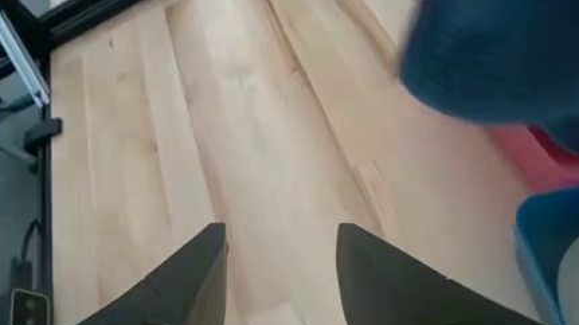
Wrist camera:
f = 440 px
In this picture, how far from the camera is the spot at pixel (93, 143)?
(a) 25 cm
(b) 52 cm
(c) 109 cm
(b)
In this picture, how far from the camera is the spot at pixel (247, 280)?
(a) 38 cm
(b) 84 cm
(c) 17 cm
(a)
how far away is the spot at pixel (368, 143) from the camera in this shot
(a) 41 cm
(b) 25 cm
(a)
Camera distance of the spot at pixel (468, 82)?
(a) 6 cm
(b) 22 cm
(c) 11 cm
(b)
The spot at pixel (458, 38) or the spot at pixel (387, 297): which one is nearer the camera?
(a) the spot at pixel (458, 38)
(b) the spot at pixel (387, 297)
(b)
